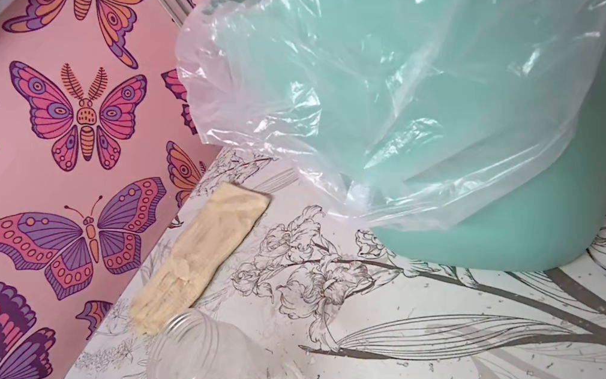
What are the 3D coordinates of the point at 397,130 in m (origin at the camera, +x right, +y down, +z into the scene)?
(0.046, -0.026, 0.206)

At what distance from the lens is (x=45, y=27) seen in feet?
2.067

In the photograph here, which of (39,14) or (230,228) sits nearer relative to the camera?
(230,228)

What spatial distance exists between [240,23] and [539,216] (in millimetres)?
203

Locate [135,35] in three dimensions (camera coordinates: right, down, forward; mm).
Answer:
(-304, -256, 729)

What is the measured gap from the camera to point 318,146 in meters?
0.216

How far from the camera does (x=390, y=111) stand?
0.198 m

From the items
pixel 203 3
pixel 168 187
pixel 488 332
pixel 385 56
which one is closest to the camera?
pixel 385 56

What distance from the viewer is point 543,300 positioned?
0.988ft

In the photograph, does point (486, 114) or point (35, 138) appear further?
point (35, 138)

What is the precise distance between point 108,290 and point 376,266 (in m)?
0.541

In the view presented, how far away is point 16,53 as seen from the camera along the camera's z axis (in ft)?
1.981

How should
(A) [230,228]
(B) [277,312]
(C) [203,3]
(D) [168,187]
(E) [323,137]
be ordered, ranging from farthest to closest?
(D) [168,187] > (A) [230,228] > (B) [277,312] > (C) [203,3] > (E) [323,137]

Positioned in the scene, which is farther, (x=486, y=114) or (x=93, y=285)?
(x=93, y=285)

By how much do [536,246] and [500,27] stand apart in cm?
16.9

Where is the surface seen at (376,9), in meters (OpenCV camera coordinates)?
(0.029, -0.068, 0.173)

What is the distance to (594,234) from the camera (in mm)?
288

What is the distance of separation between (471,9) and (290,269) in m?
0.349

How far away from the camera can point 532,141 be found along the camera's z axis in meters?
0.205

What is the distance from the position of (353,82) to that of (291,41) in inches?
1.35

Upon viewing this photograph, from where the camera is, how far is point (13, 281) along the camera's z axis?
60.7cm

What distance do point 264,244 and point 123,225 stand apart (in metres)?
0.350

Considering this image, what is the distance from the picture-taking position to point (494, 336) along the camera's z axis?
0.303 metres
